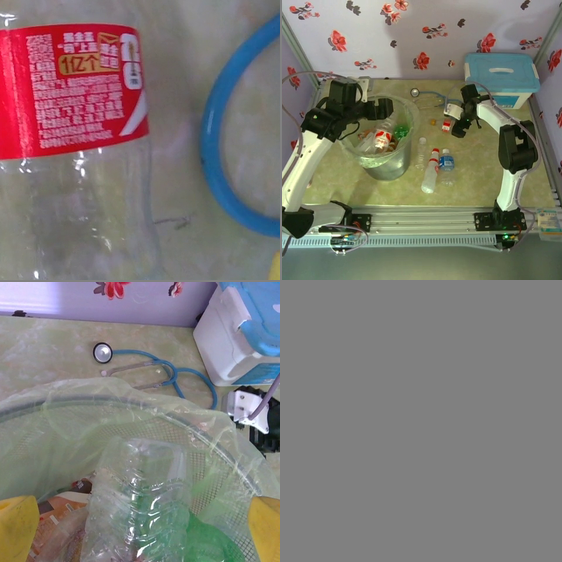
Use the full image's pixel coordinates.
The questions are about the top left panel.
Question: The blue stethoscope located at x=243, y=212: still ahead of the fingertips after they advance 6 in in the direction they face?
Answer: no

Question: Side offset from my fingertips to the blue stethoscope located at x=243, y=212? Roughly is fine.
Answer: About 3 in right.

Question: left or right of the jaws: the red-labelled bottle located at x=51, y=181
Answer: Left, I think.

